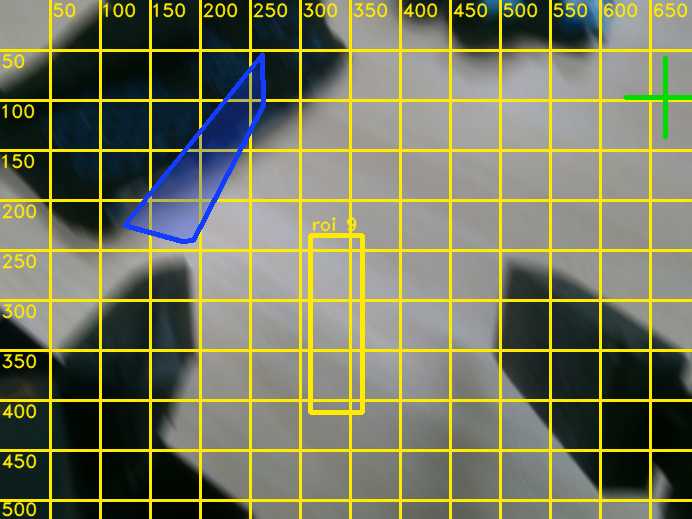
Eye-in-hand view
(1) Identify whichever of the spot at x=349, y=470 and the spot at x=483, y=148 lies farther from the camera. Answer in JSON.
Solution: {"value": "spot at x=483, y=148"}
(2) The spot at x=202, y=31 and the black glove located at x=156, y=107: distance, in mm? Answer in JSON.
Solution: {"value_mm": 39}
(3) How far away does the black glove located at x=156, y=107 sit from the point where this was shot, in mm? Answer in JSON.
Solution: {"value_mm": 143}
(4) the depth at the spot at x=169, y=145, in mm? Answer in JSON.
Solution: {"value_mm": 136}
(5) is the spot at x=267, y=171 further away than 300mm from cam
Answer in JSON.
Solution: {"value": false}
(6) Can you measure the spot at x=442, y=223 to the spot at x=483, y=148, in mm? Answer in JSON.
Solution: {"value_mm": 31}
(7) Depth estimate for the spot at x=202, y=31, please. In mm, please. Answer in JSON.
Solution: {"value_mm": 162}
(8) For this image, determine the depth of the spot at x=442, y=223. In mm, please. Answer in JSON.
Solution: {"value_mm": 141}
